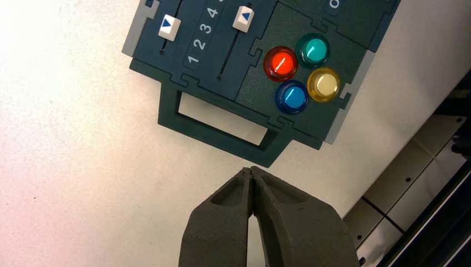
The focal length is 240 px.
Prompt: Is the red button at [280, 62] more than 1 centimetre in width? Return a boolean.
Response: True

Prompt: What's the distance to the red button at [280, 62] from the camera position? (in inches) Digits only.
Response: 8.9

